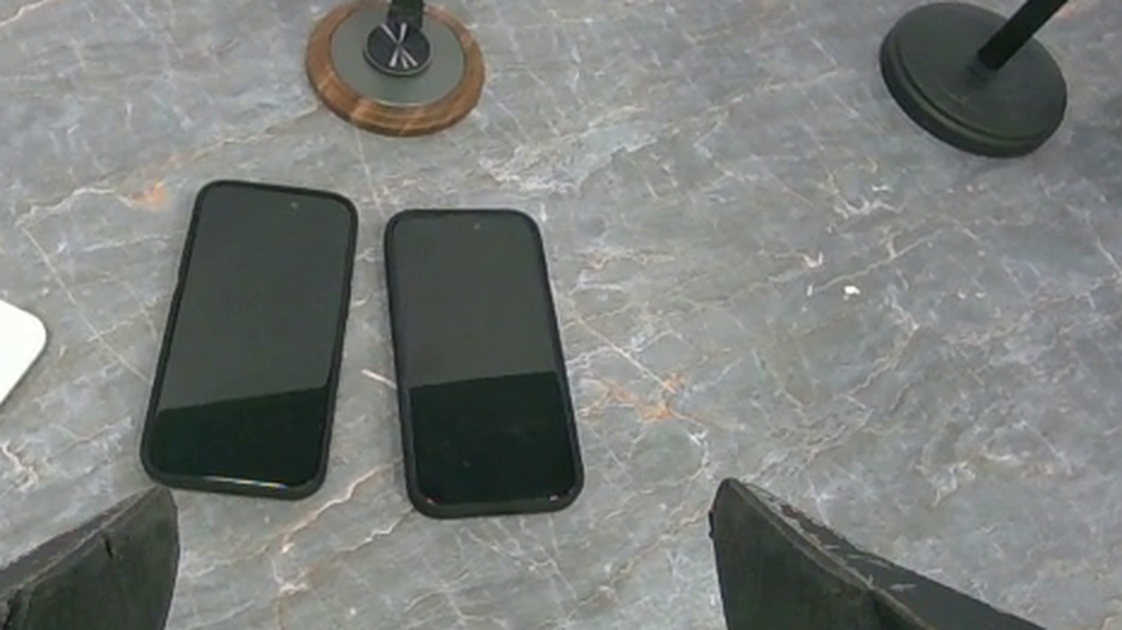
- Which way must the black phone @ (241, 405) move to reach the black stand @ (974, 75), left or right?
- Right
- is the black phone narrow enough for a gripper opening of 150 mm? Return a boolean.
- True
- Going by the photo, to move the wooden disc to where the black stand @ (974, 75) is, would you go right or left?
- Right
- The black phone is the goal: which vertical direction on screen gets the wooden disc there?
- Down
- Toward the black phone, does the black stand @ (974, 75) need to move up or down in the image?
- Down
